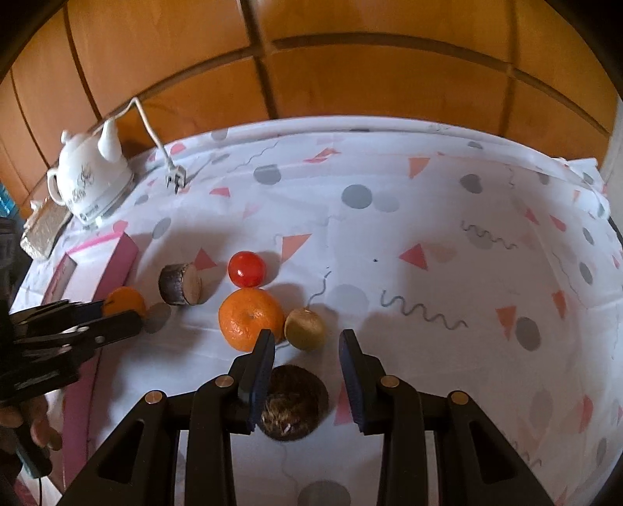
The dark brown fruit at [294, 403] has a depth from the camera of 109 mm.
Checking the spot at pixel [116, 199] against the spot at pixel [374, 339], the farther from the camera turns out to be the spot at pixel [116, 199].
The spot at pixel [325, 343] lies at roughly 150 mm from the camera.
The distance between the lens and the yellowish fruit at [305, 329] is 137 mm.
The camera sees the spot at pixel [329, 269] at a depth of 184 mm.
